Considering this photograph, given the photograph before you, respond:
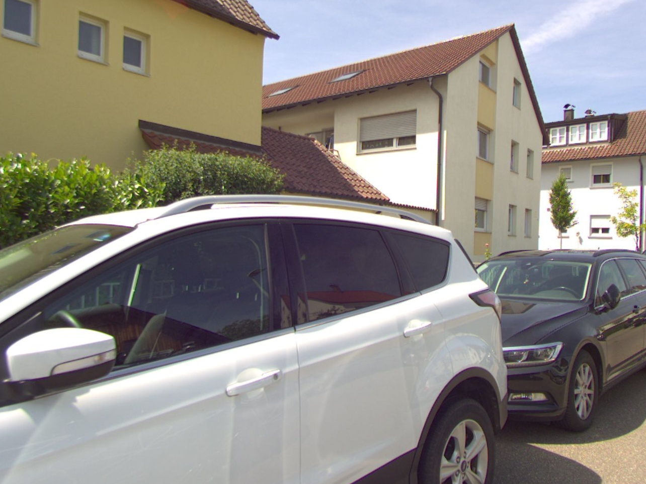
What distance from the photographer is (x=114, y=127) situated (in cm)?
962

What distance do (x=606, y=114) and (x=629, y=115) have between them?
3052 millimetres

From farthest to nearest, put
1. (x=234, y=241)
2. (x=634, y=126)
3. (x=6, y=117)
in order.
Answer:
(x=634, y=126) → (x=6, y=117) → (x=234, y=241)

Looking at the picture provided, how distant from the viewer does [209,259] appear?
1.78m

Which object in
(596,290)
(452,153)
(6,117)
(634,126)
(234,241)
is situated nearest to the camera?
(234,241)

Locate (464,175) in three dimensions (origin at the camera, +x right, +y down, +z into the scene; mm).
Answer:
(4926, -2225, 17587)

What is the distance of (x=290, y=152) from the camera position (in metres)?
13.4

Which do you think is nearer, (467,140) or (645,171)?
(467,140)

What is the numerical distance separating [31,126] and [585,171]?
30.2m

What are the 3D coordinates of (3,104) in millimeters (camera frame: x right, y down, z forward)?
(-5361, -2223, 8227)

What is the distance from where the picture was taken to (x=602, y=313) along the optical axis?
4.66 metres

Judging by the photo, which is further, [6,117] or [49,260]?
[6,117]

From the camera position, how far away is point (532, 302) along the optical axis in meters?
4.69

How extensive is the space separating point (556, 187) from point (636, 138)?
240 inches

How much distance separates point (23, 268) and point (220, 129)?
10226 millimetres

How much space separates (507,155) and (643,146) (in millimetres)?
12499

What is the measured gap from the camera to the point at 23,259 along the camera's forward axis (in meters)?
1.67

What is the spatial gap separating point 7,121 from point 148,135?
95.2 inches

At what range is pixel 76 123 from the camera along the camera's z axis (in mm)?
9107

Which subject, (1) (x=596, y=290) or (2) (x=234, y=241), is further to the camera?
(1) (x=596, y=290)

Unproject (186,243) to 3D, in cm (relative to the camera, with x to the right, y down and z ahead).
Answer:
(-52, 0, 187)

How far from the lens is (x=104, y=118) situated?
31.1ft

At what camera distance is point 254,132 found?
12.1 m
